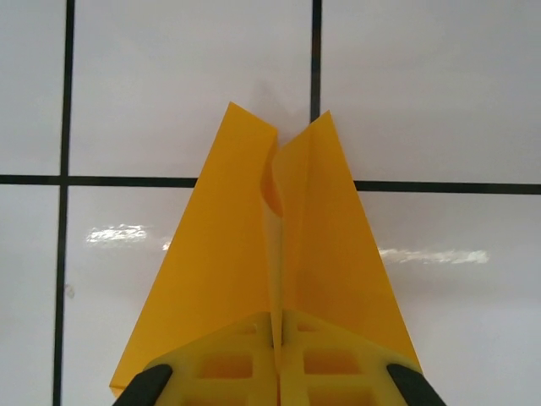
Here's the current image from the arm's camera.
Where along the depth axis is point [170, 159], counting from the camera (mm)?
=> about 130 millimeters
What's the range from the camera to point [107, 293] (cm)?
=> about 13.1 centimeters
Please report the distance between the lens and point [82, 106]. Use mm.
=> about 133 millimeters
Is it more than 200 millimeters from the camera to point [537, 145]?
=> no
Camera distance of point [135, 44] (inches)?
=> about 5.2 inches
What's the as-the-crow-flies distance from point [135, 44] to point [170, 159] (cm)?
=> about 4.9 centimeters
